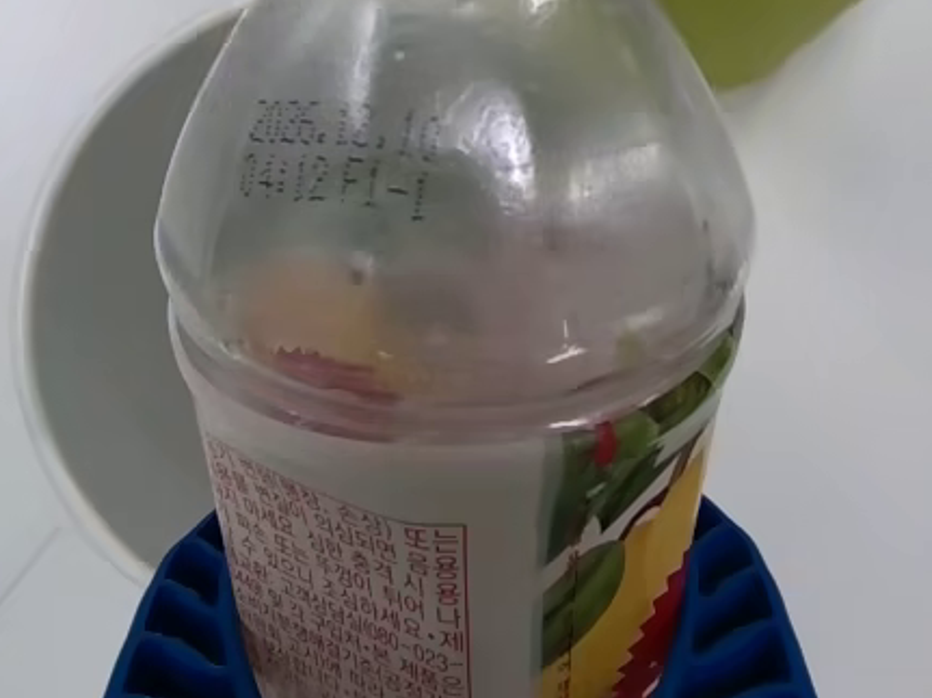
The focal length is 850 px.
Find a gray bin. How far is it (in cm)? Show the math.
Location: (87, 316)
Edge pixels: (109, 532), (133, 79)
Size in the image = sqrt((133 - 109)^2 + (532 - 79)^2) = 454 px
Physical size ≈ 13.8 cm
Distance = focal length * physical size / size in the image = 850 * 13.8 / 454 = 25.8 cm
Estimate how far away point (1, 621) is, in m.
0.453
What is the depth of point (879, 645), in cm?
44.6
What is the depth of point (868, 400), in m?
0.468
